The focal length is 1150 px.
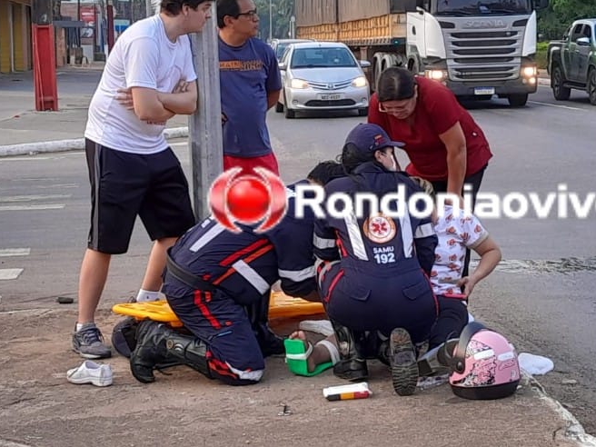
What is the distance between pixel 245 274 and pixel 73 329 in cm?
148

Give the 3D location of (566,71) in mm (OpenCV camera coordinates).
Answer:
(6258, -3545, 26578)

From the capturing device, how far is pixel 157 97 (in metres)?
5.62

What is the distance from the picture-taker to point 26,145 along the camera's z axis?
1776 cm

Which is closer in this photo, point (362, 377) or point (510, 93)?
point (362, 377)

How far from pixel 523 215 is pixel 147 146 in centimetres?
570

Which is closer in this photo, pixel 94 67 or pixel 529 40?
pixel 529 40

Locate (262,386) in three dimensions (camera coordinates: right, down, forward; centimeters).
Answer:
(-17, 76, 540)

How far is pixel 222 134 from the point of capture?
660 cm

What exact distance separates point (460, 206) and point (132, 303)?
184 cm

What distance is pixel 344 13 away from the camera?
115 feet

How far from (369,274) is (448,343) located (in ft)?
1.61

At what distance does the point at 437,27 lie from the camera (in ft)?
77.6

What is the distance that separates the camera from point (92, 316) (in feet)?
19.4

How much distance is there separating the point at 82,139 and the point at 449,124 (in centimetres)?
1303

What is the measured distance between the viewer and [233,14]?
663cm

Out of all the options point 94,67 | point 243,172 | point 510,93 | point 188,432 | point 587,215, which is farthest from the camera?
point 94,67

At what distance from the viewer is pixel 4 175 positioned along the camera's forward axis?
14694mm

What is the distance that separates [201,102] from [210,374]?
167cm

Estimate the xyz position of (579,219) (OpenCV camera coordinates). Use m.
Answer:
(2.56, -0.04, 10.44)

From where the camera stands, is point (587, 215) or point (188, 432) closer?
point (188, 432)

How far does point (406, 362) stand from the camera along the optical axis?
5.16 meters

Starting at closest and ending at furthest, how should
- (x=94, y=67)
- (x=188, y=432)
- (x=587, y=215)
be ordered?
(x=188, y=432)
(x=587, y=215)
(x=94, y=67)
